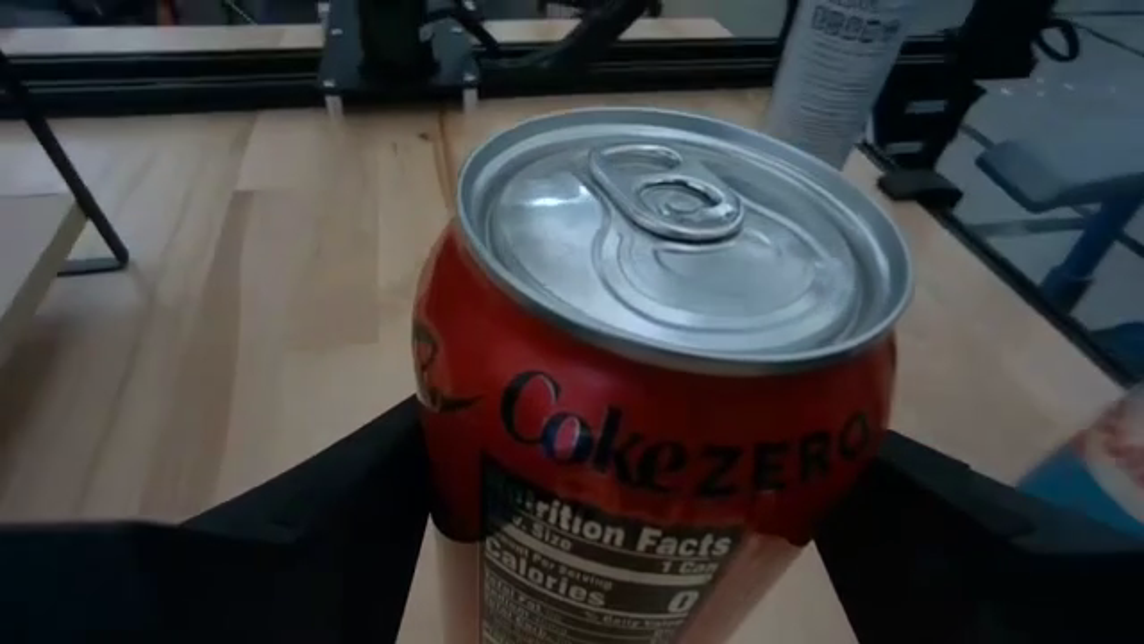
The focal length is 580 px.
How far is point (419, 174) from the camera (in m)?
0.403
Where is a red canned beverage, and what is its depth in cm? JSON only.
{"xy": [665, 294], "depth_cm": 6.2}
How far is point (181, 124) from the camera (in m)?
0.430
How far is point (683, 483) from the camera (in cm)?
6.2
